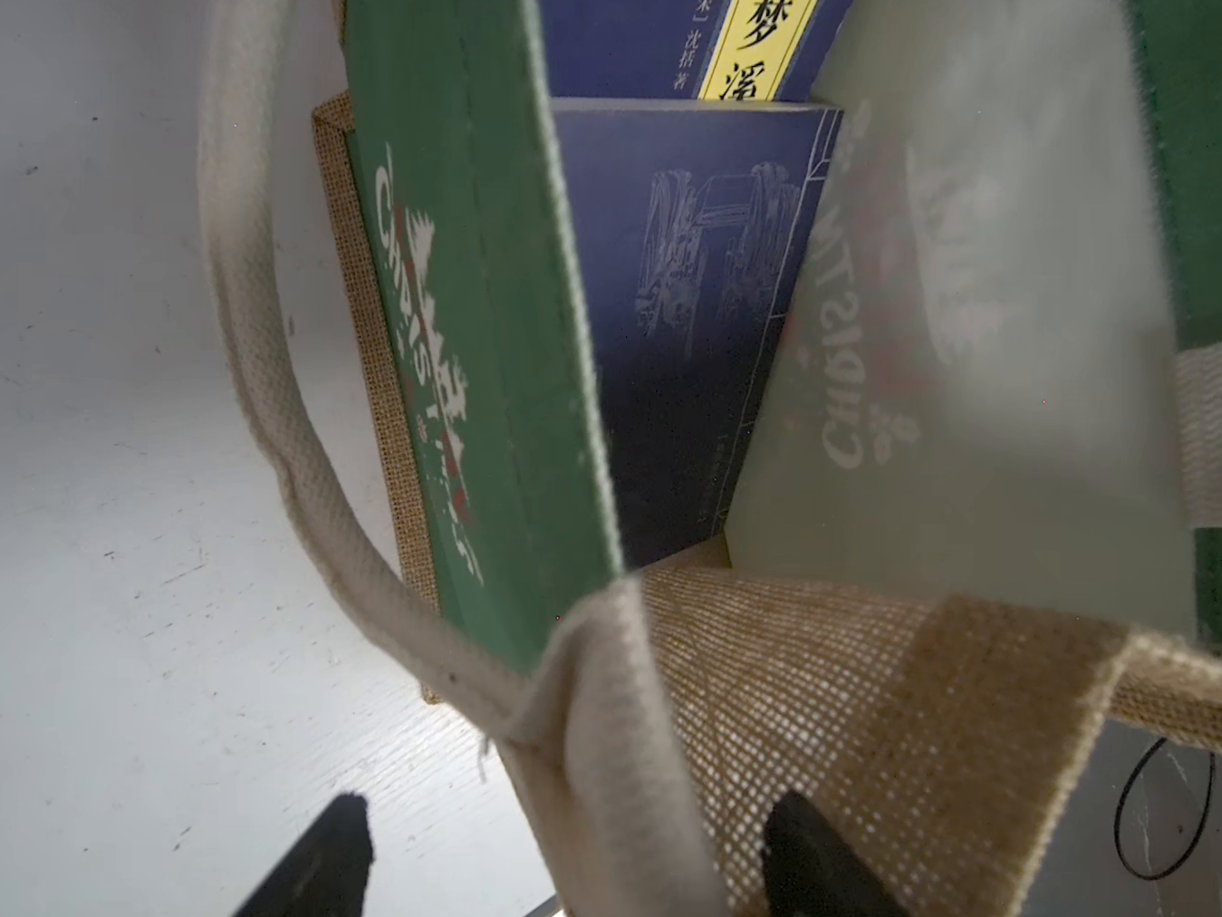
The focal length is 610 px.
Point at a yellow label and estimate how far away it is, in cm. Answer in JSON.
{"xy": [740, 73], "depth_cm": 19.5}
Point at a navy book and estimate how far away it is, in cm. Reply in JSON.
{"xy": [691, 179], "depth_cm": 20.0}
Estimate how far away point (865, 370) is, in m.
0.221
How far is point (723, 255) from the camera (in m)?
0.221
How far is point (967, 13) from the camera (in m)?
0.173
